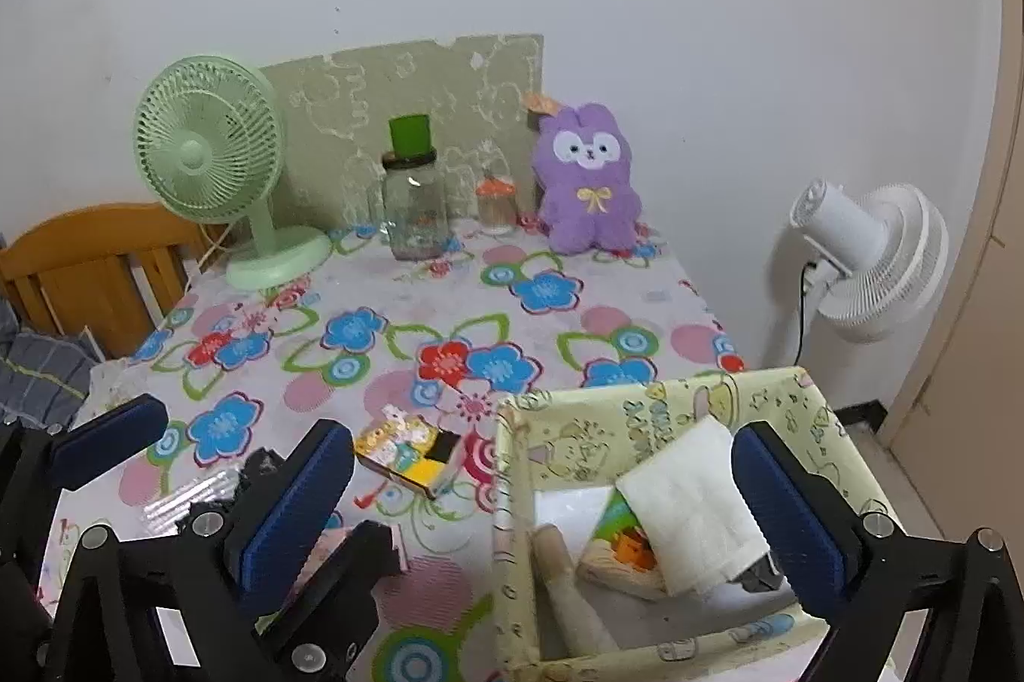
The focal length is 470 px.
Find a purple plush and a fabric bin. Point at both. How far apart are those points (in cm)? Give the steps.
Purple plush: at (587, 177), depth ≈ 58.8 cm
Fabric bin: at (809, 388), depth ≈ 24.9 cm
Offset across the image ≈ 23.5 cm
Depth offset = 58.8 − 24.9 = 33.9 cm
Total distance = √(offset across the image² + depth offset²) = √(23.5² + 33.9²) = 41.2 cm
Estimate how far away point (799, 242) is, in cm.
81.1
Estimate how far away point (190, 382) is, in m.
0.388
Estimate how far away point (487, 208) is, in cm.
64.3
